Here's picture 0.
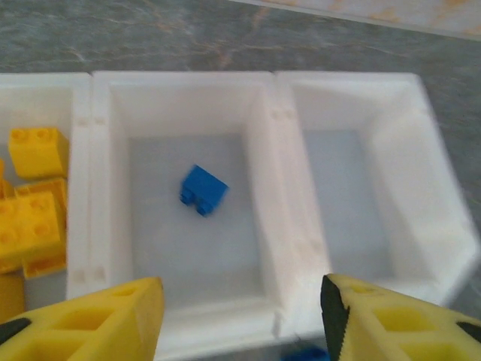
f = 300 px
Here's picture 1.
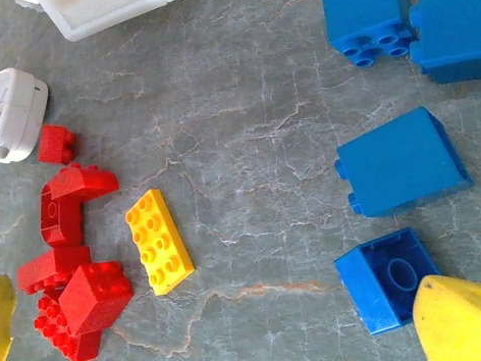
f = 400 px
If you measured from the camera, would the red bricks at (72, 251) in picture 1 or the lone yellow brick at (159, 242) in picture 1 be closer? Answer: The lone yellow brick
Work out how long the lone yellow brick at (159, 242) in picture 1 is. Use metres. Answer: 0.06 m
